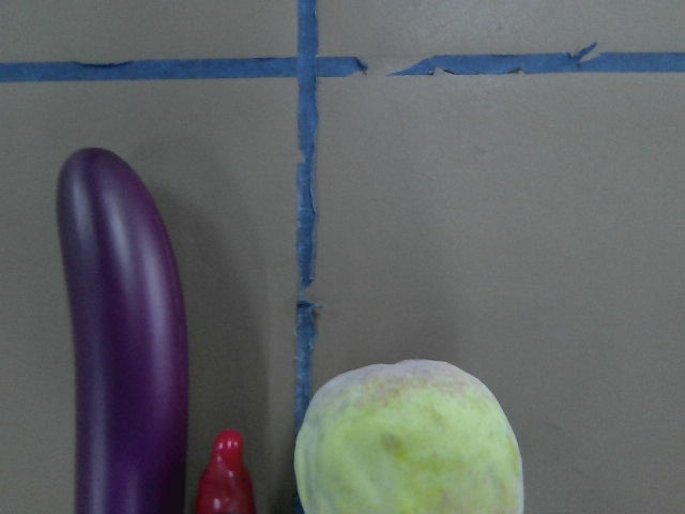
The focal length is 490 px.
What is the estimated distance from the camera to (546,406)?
8.59 inches

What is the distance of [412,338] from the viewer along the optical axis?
0.730ft

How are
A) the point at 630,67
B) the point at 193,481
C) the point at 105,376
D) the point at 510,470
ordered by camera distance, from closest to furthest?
the point at 510,470, the point at 105,376, the point at 193,481, the point at 630,67

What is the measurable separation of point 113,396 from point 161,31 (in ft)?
0.565

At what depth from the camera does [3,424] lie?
21.9 centimetres

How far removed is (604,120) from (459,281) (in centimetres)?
10.3

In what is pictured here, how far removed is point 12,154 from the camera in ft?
0.771

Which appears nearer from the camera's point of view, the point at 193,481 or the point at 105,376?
the point at 105,376

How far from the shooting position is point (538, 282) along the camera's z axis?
22.5cm

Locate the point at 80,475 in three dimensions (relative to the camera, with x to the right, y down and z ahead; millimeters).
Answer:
(-98, 82, 184)

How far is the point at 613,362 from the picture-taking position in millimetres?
220

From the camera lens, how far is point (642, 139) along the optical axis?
0.232 meters

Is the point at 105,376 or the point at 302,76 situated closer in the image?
the point at 105,376

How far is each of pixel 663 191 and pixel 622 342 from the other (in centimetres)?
7.3

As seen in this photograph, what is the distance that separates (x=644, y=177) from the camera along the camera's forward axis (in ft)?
0.755

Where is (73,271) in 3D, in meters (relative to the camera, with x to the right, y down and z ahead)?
(-0.107, 0.006, 0.195)

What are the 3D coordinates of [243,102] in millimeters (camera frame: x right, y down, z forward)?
(-48, -73, 237)

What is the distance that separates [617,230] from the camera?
227 mm

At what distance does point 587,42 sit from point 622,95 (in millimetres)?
31

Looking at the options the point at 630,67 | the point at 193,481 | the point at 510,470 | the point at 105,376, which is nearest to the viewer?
the point at 510,470

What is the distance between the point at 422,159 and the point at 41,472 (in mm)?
221

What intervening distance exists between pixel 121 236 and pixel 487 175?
161 millimetres

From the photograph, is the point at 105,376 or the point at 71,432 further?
the point at 71,432
